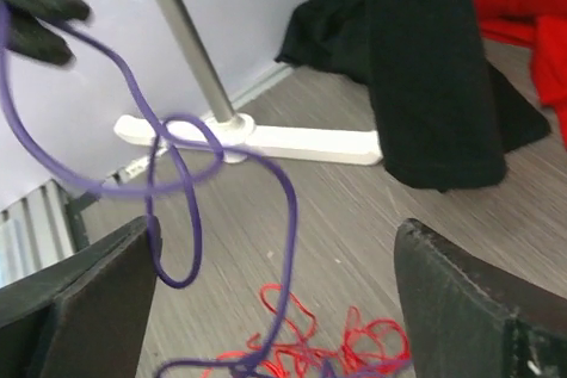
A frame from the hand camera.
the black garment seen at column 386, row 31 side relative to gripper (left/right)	right
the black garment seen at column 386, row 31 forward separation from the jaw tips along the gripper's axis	0.16 m
